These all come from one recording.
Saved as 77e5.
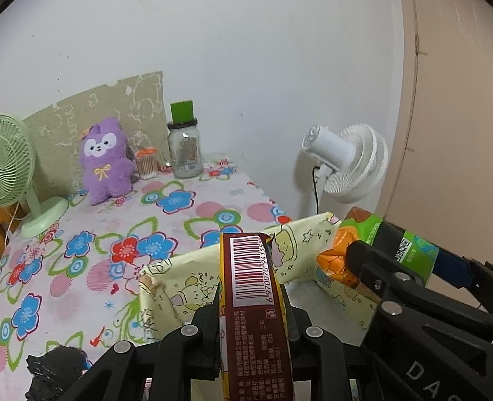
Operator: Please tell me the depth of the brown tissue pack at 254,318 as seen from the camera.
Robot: That's 0.066m.
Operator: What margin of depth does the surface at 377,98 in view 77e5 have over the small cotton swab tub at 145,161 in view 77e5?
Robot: 0.294m.
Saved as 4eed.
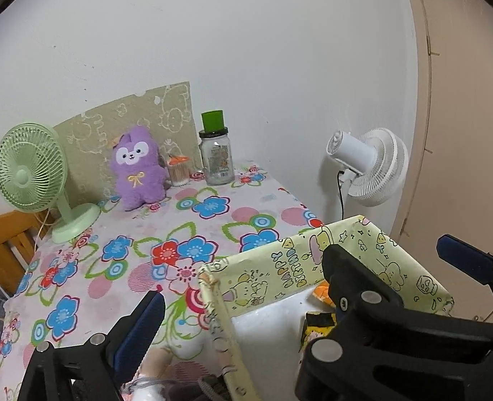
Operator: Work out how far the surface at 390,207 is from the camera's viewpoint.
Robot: Close to 1.087m.
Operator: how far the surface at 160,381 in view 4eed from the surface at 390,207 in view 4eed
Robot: 1.321m or so.
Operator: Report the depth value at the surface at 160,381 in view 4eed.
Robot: 0.141m or so.
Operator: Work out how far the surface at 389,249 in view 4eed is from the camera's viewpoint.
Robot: Depth: 0.193m.
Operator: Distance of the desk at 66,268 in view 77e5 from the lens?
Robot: 0.277m or so.
